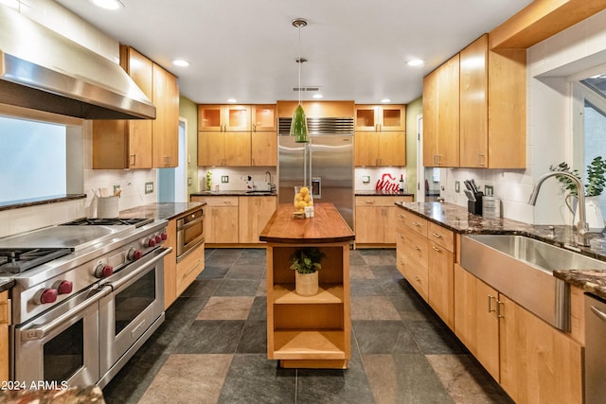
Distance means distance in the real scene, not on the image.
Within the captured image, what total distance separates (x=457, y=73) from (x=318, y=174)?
2.74 metres

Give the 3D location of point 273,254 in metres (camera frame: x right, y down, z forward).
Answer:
(-0.20, 0.36, 2.36)

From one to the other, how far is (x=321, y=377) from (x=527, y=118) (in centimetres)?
236

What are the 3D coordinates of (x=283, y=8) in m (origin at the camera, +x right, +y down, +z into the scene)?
(-0.13, -1.32, 2.40)

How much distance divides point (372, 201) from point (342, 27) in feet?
10.8

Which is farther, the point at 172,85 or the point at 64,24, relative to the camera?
the point at 172,85

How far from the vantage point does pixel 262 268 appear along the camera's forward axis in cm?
461

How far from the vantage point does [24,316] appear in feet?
4.63

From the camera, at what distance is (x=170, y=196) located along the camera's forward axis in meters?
5.35

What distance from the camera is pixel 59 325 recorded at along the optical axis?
155 cm

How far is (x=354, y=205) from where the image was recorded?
5617 mm

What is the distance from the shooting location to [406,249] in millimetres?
3656

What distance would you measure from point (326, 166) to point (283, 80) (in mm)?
1679

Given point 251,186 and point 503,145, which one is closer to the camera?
point 503,145

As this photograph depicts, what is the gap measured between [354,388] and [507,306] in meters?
0.97

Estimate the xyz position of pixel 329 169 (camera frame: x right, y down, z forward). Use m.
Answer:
(0.43, -0.51, 5.57)

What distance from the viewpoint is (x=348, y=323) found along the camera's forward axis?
218cm

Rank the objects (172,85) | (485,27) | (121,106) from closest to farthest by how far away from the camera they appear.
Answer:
(121,106) → (485,27) → (172,85)

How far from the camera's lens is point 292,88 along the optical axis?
15.4 ft

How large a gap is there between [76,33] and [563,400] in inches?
137

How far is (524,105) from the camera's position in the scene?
2648mm

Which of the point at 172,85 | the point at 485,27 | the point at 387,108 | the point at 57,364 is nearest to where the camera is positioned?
the point at 57,364

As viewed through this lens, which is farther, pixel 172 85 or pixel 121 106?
pixel 172 85
